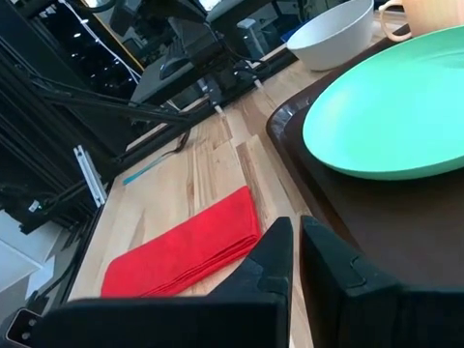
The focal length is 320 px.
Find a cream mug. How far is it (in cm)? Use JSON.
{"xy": [432, 14], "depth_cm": 39.9}
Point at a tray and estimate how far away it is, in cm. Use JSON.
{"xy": [462, 227], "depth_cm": 23.8}
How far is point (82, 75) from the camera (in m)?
3.26
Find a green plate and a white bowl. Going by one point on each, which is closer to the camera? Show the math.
Green plate: pixel (441, 101), depth ≈ 34.5 cm
White bowl: pixel (331, 39), depth ≈ 52.0 cm
Comparison: 34.5 < 52.0
Closer: green plate
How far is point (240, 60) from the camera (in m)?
0.74
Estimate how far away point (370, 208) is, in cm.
29.6
